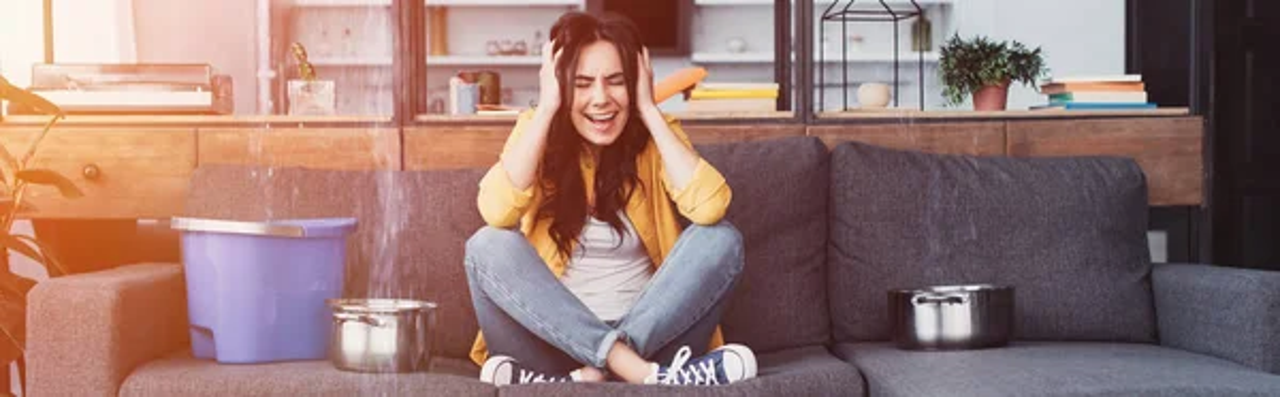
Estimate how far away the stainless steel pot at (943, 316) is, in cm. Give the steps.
Edge pixels: (889, 315), (1014, 310)
Physical span ≈ 23.5 cm
Span in the image = √((1014 − 889)² + (315 − 310)²) = 125 px
Focal length ≈ 1430 px
Distance from the camera = focal length × physical span ÷ span in the image = 1430 × 23.5 ÷ 125 = 268.8 cm
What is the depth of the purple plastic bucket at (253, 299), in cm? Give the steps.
Edge pixels: (171, 223), (357, 223)
Physical span ≈ 33.5 cm
Span in the image = 357 − 171 = 186 px
Distance from the camera = focal length × physical span ÷ span in the image = 1430 × 33.5 ÷ 186 = 257.6 cm
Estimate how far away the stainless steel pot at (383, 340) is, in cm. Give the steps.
Edge pixels: (331, 334), (433, 334)
Physical span ≈ 17.4 cm
Span in the image = 433 − 331 = 102 px
Distance from the camera = focal length × physical span ÷ span in the image = 1430 × 17.4 ÷ 102 = 243.9 cm
